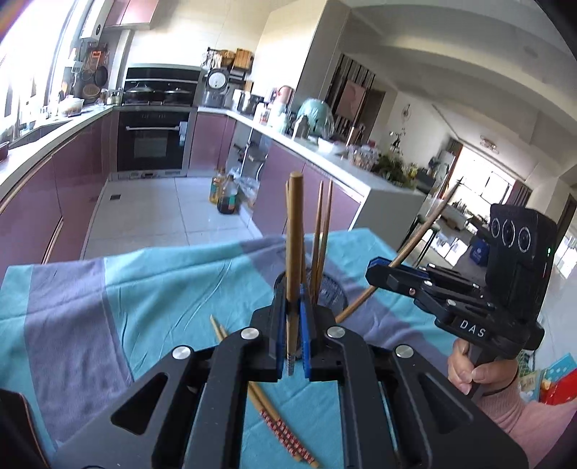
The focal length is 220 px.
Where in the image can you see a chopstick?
(295, 253)

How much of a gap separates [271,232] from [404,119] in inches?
172.13

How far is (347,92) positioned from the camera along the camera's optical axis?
3190mm

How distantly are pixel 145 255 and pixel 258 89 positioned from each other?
8.098 feet

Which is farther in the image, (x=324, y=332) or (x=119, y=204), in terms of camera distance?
(x=119, y=204)

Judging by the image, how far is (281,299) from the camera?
0.345 feet

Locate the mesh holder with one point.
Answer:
(334, 294)

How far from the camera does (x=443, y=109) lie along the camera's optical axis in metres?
3.326

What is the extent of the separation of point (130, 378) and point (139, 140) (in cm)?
231.2

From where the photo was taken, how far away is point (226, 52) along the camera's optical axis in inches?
75.64

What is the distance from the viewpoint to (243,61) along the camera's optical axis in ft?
6.919

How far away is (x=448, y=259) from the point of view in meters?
3.301

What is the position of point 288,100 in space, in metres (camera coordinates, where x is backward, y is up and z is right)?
(-1.633, 1.120, -0.015)

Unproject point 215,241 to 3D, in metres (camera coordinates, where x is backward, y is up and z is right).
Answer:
(-1.547, -0.055, -0.538)

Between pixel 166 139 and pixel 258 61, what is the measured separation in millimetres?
1446

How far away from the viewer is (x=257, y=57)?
2087 mm

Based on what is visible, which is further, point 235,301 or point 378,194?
point 378,194

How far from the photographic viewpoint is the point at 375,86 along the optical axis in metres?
3.363

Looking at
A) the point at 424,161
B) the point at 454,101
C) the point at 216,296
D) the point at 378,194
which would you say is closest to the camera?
the point at 216,296
